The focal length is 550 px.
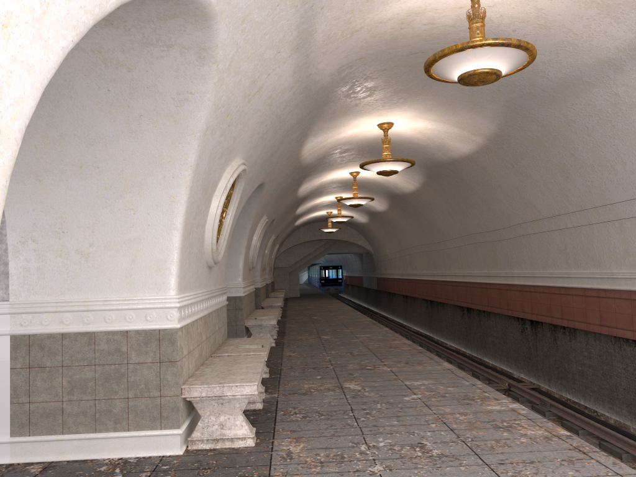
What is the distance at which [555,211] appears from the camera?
924cm

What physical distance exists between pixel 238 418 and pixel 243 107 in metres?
2.65

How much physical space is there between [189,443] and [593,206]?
21.8 feet

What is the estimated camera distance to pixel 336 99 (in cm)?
763

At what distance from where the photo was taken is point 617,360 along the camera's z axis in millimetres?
8147

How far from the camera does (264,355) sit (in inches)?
232

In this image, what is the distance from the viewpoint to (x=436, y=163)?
1198cm

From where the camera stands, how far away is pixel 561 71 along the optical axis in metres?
6.51

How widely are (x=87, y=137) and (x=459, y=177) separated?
9246mm

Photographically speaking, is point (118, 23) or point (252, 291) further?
point (252, 291)

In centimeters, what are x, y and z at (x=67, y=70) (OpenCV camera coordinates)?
(-164, -110, 360)

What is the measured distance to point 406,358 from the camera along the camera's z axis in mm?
8507

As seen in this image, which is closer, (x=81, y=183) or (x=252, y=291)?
(x=81, y=183)

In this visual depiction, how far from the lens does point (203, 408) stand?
14.6ft

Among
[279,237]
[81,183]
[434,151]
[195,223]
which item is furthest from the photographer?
[279,237]

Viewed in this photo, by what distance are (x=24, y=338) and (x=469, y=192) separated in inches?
388

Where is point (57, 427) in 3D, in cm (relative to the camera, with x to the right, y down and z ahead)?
(-201, 146, 425)

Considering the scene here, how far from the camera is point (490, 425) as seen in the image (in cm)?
475

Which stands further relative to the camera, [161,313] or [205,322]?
[205,322]

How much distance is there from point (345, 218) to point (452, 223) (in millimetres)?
5331

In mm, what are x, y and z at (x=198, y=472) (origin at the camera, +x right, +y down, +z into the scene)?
(-841, 1645, 3875)

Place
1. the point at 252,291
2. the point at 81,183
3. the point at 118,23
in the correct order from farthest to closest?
the point at 252,291
the point at 81,183
the point at 118,23

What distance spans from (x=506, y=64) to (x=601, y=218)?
4.15m
